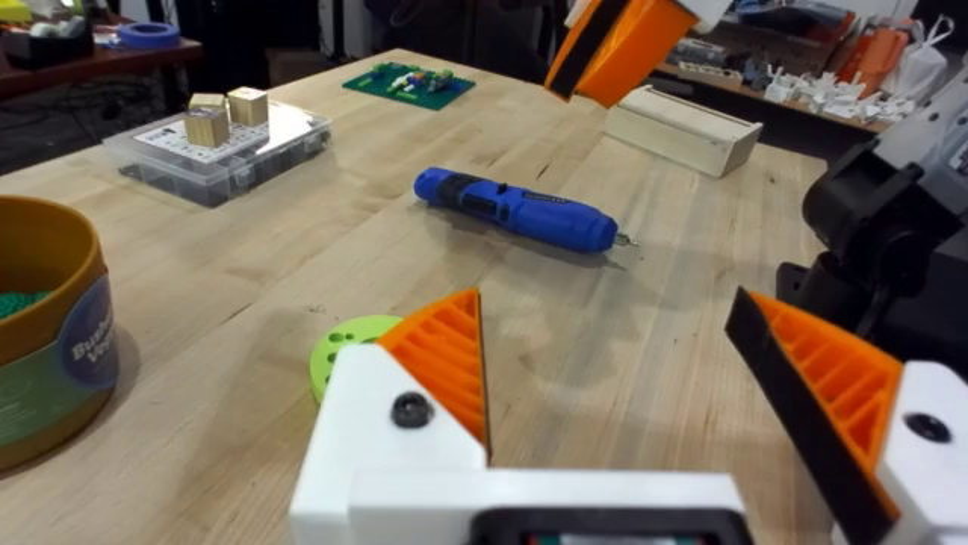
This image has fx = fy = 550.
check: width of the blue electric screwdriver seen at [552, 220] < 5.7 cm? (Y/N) Y
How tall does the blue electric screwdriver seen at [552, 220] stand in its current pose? Approx. 3.9 cm
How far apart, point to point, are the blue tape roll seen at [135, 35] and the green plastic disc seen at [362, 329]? Approx. 122.6 cm
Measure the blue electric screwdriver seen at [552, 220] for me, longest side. Approx. 22.8 cm
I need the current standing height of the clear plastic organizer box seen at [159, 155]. Approx. 3.8 cm
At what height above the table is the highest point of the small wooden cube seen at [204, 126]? Approx. 6.7 cm
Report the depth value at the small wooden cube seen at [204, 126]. Approx. 52.7 cm
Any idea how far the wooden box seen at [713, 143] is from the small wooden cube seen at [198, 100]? Approx. 60.2 cm
